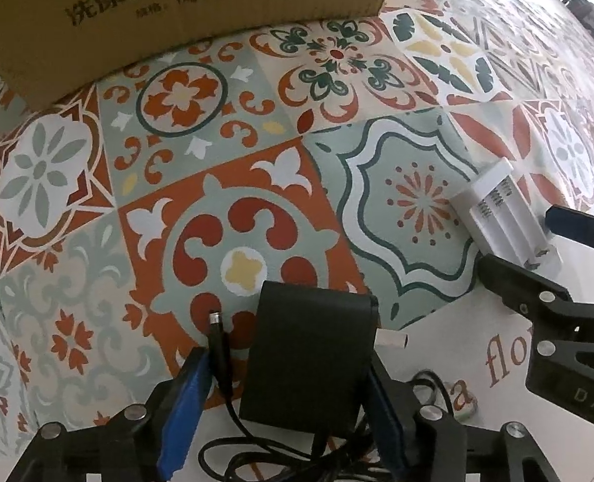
Identify the one closer to the camera: the barrel plug at pixel <219, 352> or the spot at <315, 44>. -> barrel plug at pixel <219, 352>
Identify the one closer to the camera: the black power adapter at pixel <311, 357> or the counter at pixel <37, 247>. -> black power adapter
Identify the one closer to the camera: the spot at <181, 118> or the spot at <317, 289>. -> spot at <317, 289>
Identify the one closer to the camera: the spot at <385, 361> or the spot at <186, 66>. -> spot at <385, 361>
Identify the one closer to the camera: the spot at <376, 112> or the spot at <178, 348>. -> spot at <178, 348>
